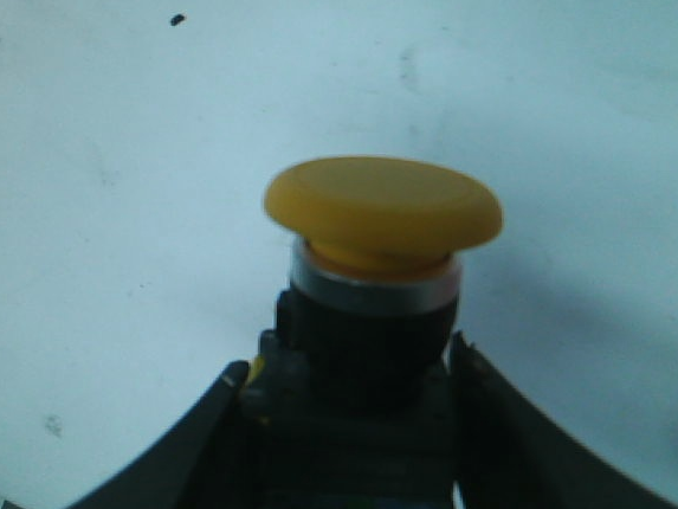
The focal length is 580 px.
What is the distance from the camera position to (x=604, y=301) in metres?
0.224

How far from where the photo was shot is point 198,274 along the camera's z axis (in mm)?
248

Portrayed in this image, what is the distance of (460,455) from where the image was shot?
0.273ft

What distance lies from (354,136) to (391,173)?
4.73 inches

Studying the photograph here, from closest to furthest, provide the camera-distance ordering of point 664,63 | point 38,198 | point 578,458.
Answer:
point 578,458
point 664,63
point 38,198

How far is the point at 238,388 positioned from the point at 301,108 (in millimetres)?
152

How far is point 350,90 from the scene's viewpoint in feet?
0.738

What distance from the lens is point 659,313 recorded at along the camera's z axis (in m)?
0.221

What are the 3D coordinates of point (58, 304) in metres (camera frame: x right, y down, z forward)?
(-0.123, 0.022, 0.260)

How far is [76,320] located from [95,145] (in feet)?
0.254

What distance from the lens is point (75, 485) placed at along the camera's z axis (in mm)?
276

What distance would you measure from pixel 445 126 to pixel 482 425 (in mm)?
157

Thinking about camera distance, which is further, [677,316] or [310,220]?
[677,316]

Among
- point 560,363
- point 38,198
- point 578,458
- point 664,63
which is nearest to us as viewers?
point 578,458

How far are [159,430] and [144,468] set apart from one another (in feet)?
0.657

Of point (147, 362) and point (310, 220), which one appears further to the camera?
point (147, 362)

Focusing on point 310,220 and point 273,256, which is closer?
point 310,220

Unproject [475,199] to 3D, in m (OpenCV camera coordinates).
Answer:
(0.048, -0.019, 0.205)

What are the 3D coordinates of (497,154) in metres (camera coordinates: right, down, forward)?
(0.060, -0.038, 0.221)

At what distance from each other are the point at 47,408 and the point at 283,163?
158 millimetres

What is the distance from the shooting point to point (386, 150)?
22.7cm

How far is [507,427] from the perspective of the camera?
0.085 m

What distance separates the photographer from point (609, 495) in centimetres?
6.8
